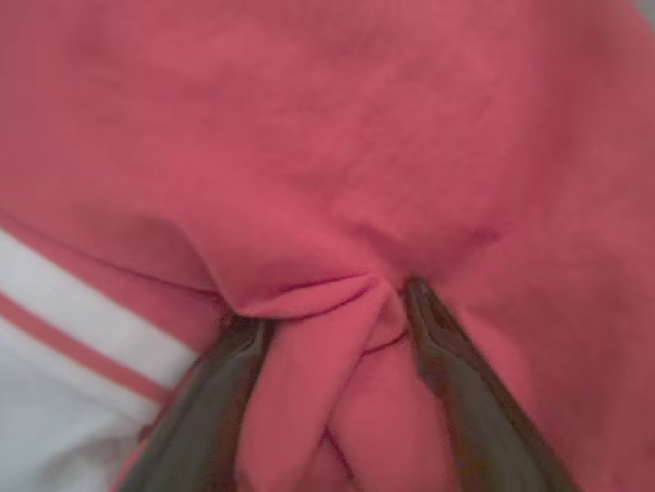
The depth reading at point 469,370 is 2.8 inches.
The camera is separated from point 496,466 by 2.1 inches.
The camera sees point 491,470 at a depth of 2.1 inches.
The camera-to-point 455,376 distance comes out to 2.8 inches.
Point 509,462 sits 2.1 inches from the camera.
